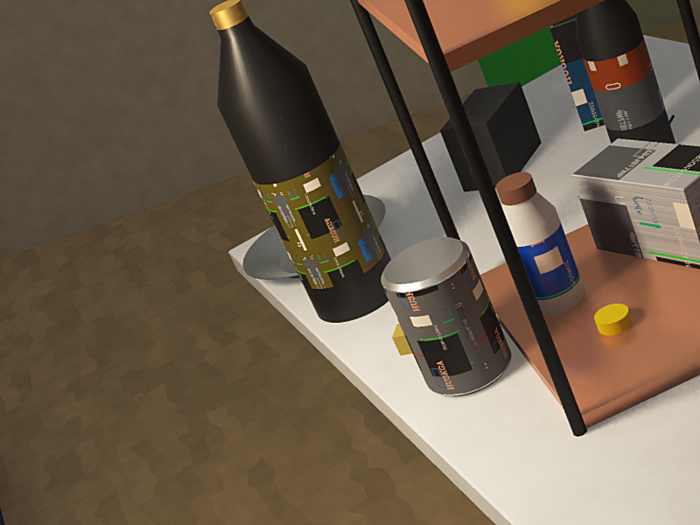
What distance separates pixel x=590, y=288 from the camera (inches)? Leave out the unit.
39.6
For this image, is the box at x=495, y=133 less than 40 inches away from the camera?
nope
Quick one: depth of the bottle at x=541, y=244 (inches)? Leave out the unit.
37.9
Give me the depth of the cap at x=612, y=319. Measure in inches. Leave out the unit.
36.7
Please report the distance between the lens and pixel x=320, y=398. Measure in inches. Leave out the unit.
105.7
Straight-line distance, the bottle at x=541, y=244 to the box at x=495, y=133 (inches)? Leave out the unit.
11.9
